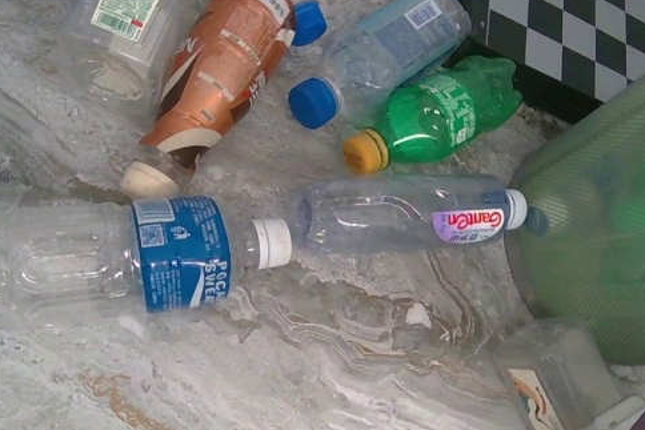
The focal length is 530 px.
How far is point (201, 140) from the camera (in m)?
0.324
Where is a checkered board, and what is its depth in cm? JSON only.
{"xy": [575, 16], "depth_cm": 48.6}
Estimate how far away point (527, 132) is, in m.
0.483
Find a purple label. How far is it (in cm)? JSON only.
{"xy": [473, 225], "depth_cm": 37.1}
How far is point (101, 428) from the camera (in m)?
0.297
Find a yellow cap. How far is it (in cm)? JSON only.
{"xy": [367, 155], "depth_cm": 35.8}
